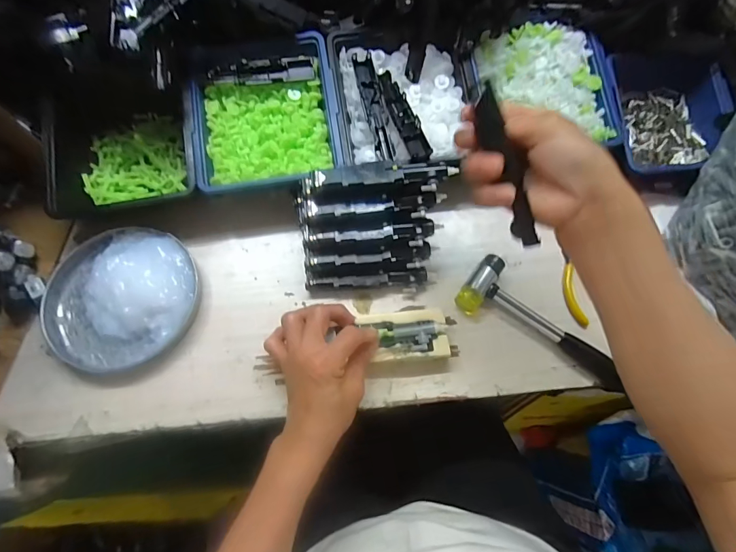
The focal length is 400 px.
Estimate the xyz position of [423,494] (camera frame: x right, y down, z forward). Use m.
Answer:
(0.075, 0.295, 0.544)

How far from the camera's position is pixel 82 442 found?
0.365 m

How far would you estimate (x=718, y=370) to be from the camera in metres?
0.249

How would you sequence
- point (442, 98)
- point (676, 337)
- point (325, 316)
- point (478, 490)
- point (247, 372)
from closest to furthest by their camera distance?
1. point (676, 337)
2. point (325, 316)
3. point (247, 372)
4. point (442, 98)
5. point (478, 490)

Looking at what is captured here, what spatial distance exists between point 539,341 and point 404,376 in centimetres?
13.7

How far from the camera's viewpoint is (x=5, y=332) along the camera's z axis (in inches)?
15.43

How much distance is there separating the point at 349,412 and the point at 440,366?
109mm

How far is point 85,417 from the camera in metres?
0.369

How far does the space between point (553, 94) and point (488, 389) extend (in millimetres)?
321

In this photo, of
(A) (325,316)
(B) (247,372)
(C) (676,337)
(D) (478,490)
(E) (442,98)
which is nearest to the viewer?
(C) (676,337)

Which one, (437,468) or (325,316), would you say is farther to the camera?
(437,468)

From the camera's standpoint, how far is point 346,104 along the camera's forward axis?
430 mm

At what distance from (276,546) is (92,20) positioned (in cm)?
47.6

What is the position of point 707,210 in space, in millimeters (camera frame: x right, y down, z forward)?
(307, -59, 365)

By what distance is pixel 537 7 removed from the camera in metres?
0.444

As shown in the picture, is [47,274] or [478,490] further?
[478,490]

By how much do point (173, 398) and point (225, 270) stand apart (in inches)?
5.18

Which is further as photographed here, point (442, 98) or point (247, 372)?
point (442, 98)

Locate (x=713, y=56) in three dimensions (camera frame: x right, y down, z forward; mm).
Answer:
(376, -239, 439)

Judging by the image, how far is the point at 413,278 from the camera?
40.1 centimetres

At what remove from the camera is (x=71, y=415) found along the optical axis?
0.372 m

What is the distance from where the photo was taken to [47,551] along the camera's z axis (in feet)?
2.080

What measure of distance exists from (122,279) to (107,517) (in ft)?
1.587
